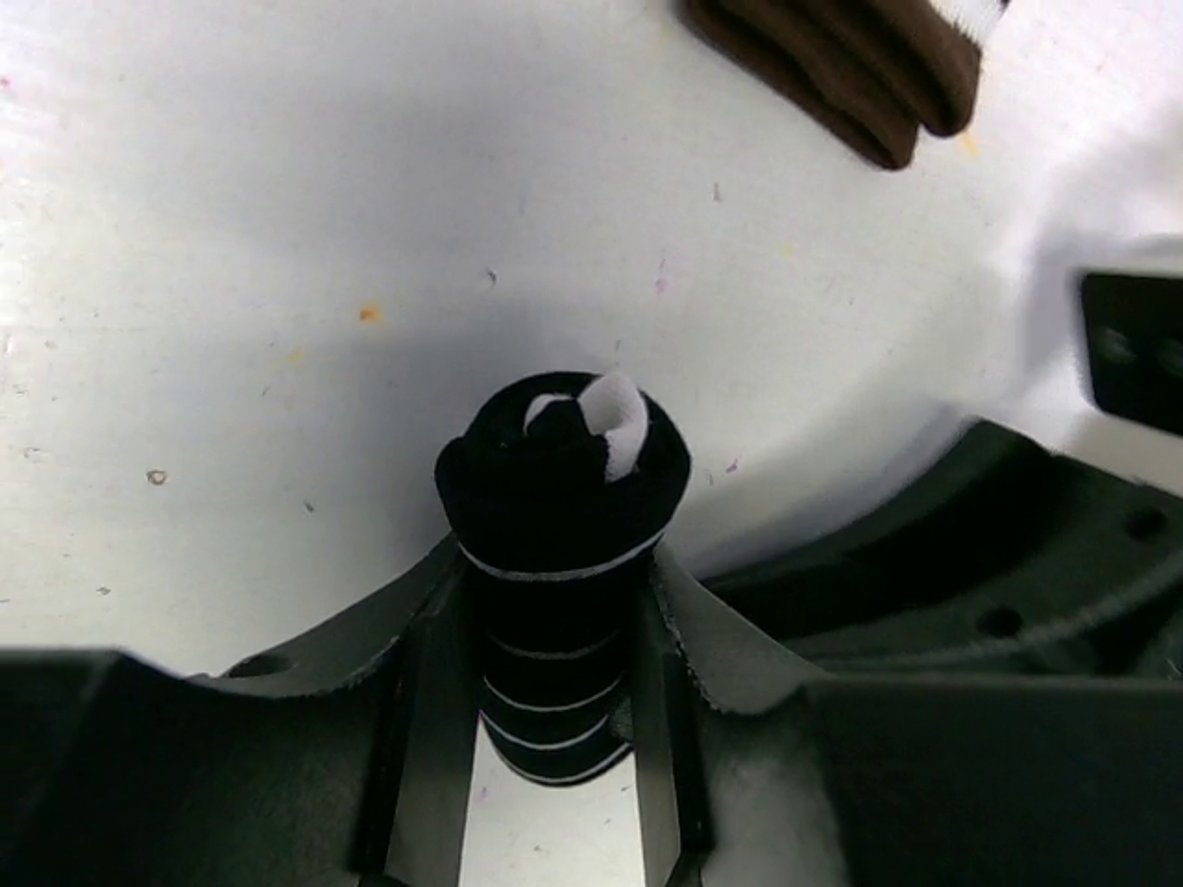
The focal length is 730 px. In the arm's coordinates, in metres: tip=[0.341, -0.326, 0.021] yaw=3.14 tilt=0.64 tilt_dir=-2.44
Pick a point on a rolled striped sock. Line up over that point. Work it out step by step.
Rolled striped sock: at (564, 536)
Where the gripper would land: (537, 508)
Gap right in the picture ≈ -0.015 m (measured in the arm's xy plane; from this camera angle, the point appears right of the landing spot)
Gap up in the picture ≈ 0.025 m (measured in the arm's xy plane; from this camera angle, the point appears below the landing spot)
Picture right, in the arm's axes = (cos(yaw), sin(yaw)) = (cos(3.14), sin(3.14)) = (-1.000, 0.002)
Picture up, in the arm's axes = (-sin(yaw), cos(yaw)) = (-0.002, -1.000)
Move = gap right · picture right + gap up · picture up = -0.015 · (-1.000, 0.002) + 0.025 · (-0.002, -1.000) = (0.015, -0.025) m
Target = tip + move = (0.341, -0.326) + (0.015, -0.025) = (0.356, -0.351) m
Length of the move = √(0.015² + (-0.025)²) = 0.029 m
Already lined up (within 0.02 m)? 0.029 ≥ 0.02, so no
